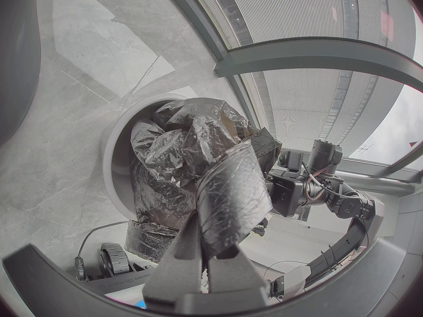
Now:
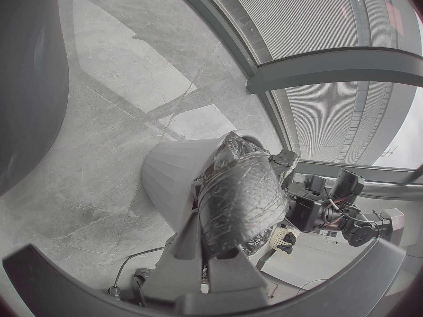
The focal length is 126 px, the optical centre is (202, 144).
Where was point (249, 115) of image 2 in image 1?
[215, 97]
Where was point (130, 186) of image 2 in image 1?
[90, 157]
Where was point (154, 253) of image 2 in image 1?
[117, 227]
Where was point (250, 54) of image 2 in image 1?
[221, 39]
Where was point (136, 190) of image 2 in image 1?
[96, 161]
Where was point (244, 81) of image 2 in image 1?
[212, 64]
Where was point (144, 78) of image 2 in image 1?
[106, 57]
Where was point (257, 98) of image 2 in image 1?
[226, 81]
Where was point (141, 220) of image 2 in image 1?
[102, 191]
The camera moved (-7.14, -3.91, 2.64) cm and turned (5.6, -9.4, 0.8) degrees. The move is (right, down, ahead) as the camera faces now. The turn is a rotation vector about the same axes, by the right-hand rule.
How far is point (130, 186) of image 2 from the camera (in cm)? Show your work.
Match in image 1: (90, 157)
Lens distortion: too large to triangulate
Depth ≈ 28.6 cm
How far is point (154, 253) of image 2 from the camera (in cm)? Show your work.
Match in image 1: (117, 227)
Lens distortion: too large to triangulate
Depth ≈ 31.9 cm
